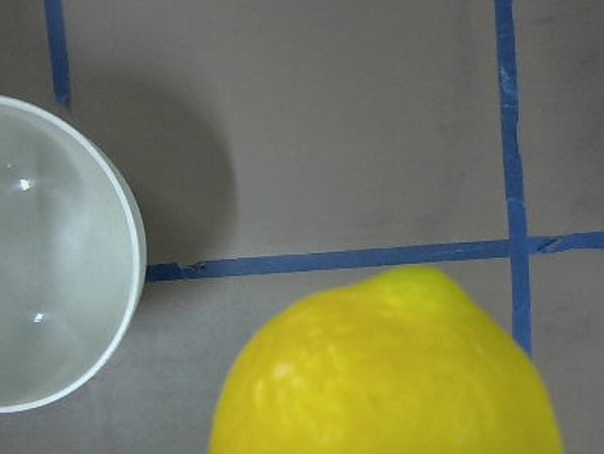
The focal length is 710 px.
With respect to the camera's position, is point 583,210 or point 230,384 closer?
point 230,384

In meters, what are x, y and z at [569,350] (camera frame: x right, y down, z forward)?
(0.150, 0.069, 0.394)

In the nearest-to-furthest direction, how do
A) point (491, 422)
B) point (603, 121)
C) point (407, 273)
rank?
1. point (491, 422)
2. point (407, 273)
3. point (603, 121)

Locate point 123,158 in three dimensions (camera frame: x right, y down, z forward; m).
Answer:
(-0.100, -0.038, 0.401)

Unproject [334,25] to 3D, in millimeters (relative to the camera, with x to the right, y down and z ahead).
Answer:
(18, -109, 381)

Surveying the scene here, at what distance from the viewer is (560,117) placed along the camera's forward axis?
378 mm

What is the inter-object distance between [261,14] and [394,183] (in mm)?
117

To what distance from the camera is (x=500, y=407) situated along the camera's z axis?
11.5cm

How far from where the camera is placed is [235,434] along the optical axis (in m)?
0.12

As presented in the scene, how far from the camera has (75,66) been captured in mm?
396

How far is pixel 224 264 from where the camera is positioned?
0.40m

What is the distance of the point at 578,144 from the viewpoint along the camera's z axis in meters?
0.38

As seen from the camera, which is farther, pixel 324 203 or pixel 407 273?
pixel 324 203

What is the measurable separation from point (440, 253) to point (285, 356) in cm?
28.3

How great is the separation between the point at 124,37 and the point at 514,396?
331 millimetres

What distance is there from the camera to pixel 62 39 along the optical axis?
0.39 m

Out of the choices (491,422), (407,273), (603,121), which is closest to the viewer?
(491,422)

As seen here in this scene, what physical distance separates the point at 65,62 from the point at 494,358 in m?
0.34

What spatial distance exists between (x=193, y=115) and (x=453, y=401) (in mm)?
307

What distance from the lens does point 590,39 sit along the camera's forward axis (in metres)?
0.37

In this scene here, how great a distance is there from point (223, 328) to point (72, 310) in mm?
87

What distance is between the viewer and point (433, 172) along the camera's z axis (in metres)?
0.39

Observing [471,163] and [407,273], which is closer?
[407,273]
